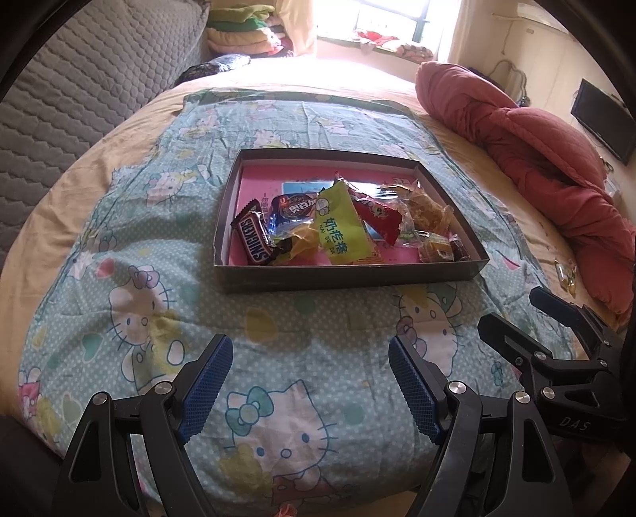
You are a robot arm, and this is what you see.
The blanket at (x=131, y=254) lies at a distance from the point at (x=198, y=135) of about 0.309 metres.
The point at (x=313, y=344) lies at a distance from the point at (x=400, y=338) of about 0.098 metres.
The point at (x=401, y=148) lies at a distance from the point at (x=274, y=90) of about 0.456 metres.
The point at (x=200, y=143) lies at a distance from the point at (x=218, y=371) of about 0.434 metres.
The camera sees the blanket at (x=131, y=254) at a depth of 0.217 metres.
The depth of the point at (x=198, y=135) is 0.395 metres.
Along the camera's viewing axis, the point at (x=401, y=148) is 0.460 metres out.
